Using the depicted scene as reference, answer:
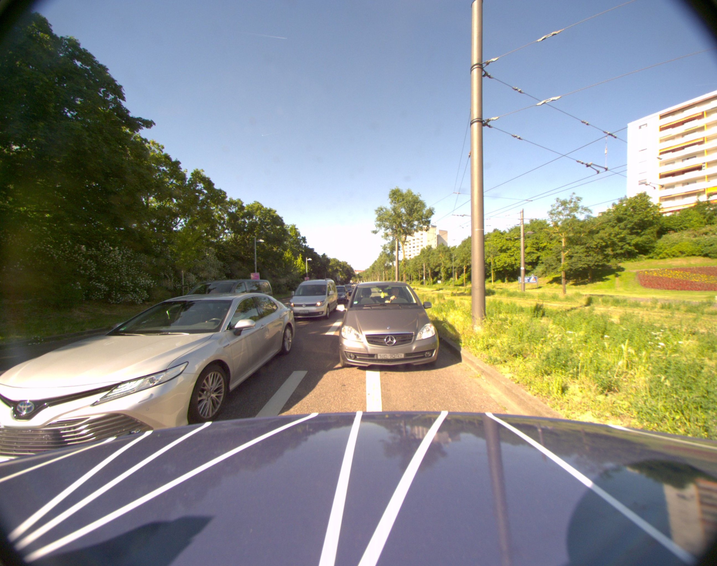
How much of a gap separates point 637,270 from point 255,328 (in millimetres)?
48726

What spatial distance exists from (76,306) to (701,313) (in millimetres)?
27630

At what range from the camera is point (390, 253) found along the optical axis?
30705mm

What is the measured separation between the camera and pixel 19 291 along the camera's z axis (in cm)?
1162

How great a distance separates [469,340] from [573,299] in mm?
14077

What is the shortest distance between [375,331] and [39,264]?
17.6 meters

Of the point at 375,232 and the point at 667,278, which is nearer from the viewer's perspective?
the point at 375,232

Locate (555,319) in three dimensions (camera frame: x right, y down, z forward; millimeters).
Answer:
(7000, 1213, 9020)

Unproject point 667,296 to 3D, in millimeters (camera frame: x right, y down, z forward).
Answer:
(28112, 1024, 23031)

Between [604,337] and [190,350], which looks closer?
[190,350]

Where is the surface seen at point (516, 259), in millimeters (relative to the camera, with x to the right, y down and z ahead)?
(33894, -5582, 54445)

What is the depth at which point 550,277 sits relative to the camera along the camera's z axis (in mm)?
42745

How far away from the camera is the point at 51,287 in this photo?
1185 cm

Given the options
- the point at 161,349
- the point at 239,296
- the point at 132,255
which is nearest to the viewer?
the point at 161,349

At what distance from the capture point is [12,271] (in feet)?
35.8

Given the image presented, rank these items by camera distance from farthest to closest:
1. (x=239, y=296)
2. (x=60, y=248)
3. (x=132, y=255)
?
(x=132, y=255) → (x=60, y=248) → (x=239, y=296)

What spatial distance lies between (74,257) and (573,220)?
30.6 metres

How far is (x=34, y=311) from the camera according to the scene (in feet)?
35.5

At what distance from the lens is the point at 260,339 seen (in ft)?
14.2

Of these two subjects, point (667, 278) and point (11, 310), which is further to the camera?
point (667, 278)

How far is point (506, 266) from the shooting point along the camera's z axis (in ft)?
165

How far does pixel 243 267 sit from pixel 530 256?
157 feet

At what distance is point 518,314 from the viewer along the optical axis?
32.4ft
